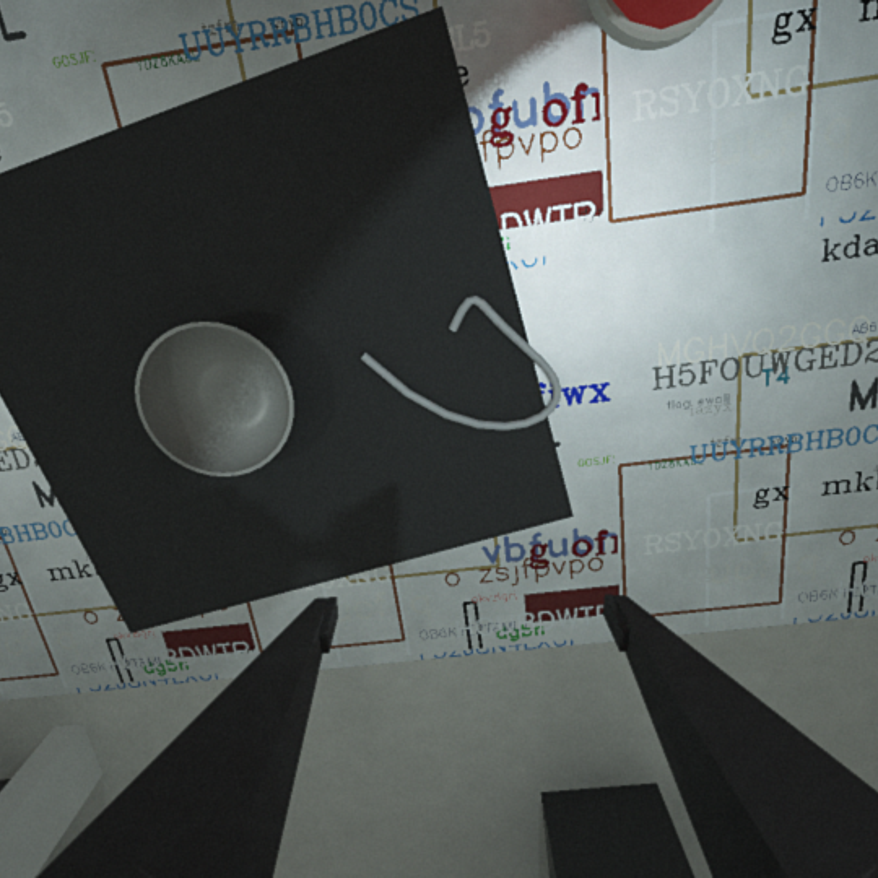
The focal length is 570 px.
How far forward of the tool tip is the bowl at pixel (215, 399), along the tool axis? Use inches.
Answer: 11.3
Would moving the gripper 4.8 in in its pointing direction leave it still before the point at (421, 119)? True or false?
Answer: true
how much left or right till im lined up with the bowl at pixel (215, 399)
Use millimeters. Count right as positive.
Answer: -185
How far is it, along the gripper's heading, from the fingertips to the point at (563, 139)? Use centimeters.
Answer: 29.1
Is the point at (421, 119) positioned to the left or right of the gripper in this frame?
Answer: left
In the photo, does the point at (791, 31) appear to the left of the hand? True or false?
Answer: false
